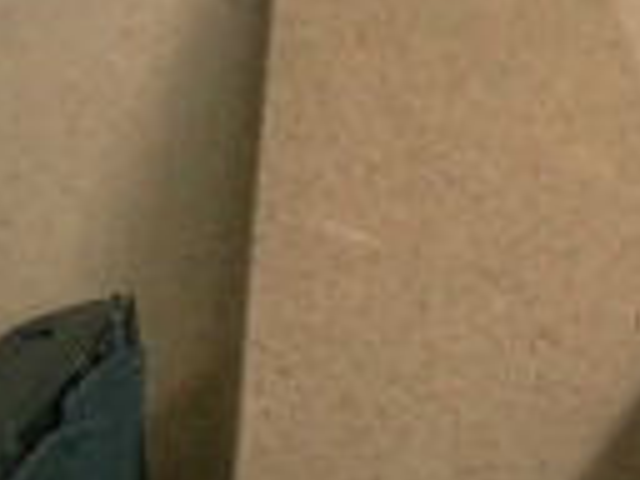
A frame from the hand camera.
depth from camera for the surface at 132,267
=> 122 millimeters
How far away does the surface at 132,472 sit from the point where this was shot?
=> 89 millimeters
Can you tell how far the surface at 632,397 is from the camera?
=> 89 millimeters
